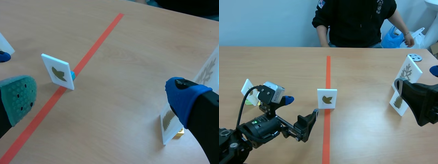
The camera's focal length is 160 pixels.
1. So how far away from us is point (197, 90) in this picture?
About 8.3 cm
2. closer one? point (98, 9) / point (131, 131)
Point (131, 131)
3. Which one is farther, camera-wise: point (139, 84) or point (8, 154)?
Point (139, 84)
4. Work out how far point (131, 132) is from the camera's viewpoint.
About 33.1 cm
5. Camera distance of point (2, 132)?
About 9.0 cm
6. Please estimate how far point (8, 154) lies from point (2, 132).
About 28.4 cm
7. How distant is point (131, 131) from point (197, 90)?
About 26.9 cm
8. What distance is there between point (131, 132) and point (98, 9)?
About 46.0 cm
